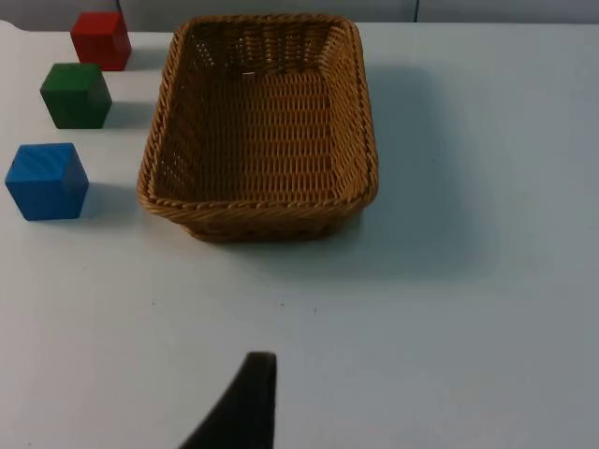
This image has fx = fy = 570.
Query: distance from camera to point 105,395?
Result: About 41.8 cm.
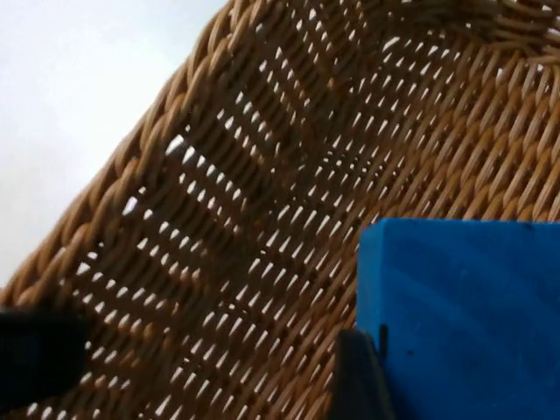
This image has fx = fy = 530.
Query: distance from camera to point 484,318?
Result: About 10.4 cm.
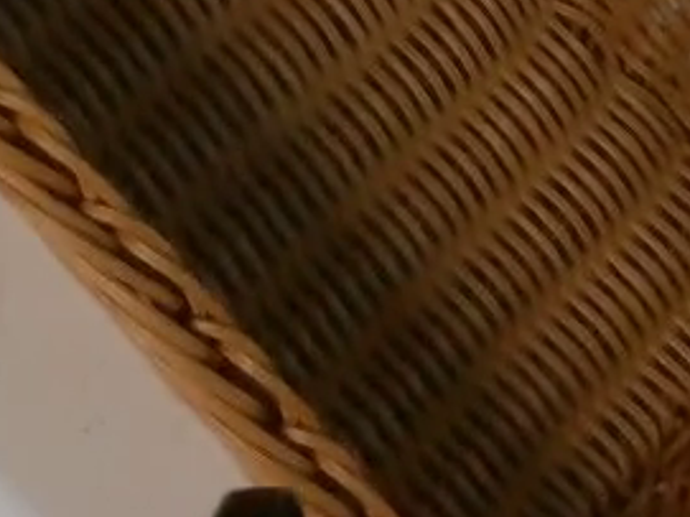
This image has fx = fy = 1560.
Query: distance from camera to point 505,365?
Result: About 35.7 cm.
